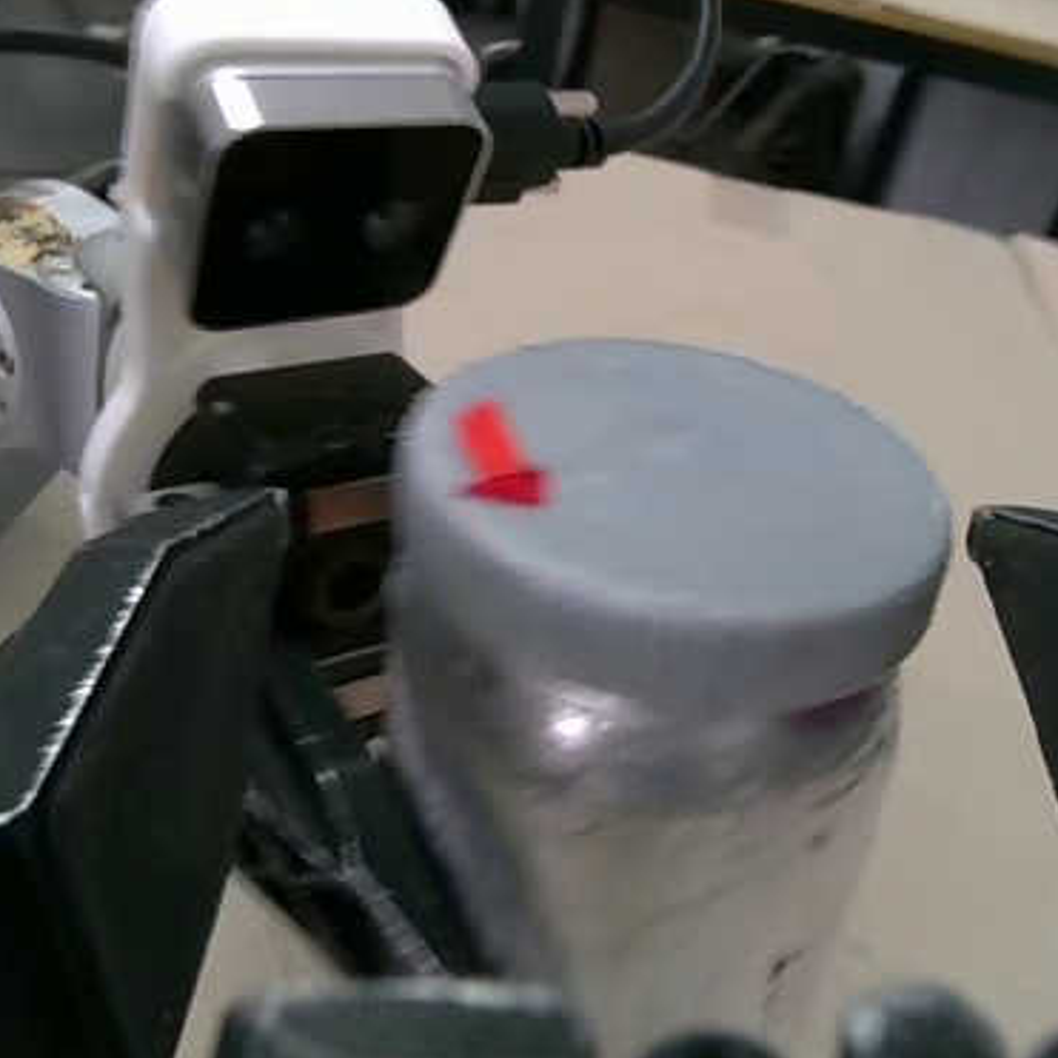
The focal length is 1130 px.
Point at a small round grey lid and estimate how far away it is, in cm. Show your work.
Location: (737, 540)
Endpoints: (400, 451), (934, 596)
Apparent size = sqrt((934 - 400)^2 + (596 - 451)^2) = 553 px
True size ≈ 4.5 cm
Distance = focal length * true size / apparent size = 1130 * 4.5 / 553 = 9.2 cm
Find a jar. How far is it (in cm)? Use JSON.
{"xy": [648, 654], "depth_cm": 8.1}
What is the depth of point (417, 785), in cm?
10.3
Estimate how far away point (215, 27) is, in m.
0.135
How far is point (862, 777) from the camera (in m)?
0.095
